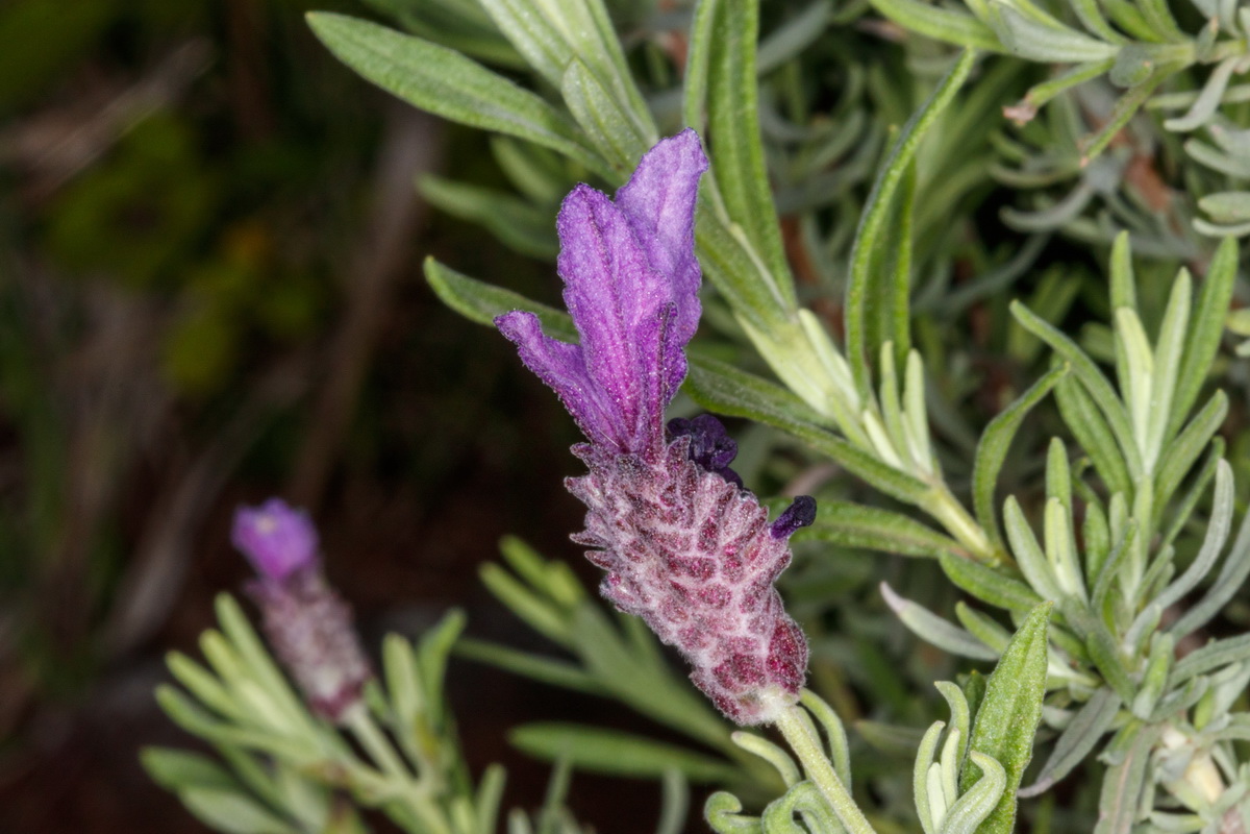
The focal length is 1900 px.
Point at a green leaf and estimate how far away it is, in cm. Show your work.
Pixel: (881, 213)
Opposite edges: (856, 388), (969, 50)
Apparent size = sqrt((969 - 856)^2 + (388 - 50)^2) = 356 px
Physical size ≈ 2.4 cm
Depth = focal length * physical size / apparent size = 1900 * 2.4 / 356 = 12.8 cm
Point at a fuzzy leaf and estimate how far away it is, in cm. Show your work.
Pixel: (448, 83)
Opposite edges: (307, 19), (602, 164)
Apparent size = sqrt((602 - 307)^2 + (164 - 19)^2) = 329 px
Physical size ≈ 2.3 cm
Depth = focal length * physical size / apparent size = 1900 * 2.3 / 329 = 13.3 cm
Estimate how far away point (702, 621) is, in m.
0.118
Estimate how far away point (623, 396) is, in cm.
11.5
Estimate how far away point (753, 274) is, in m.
0.134
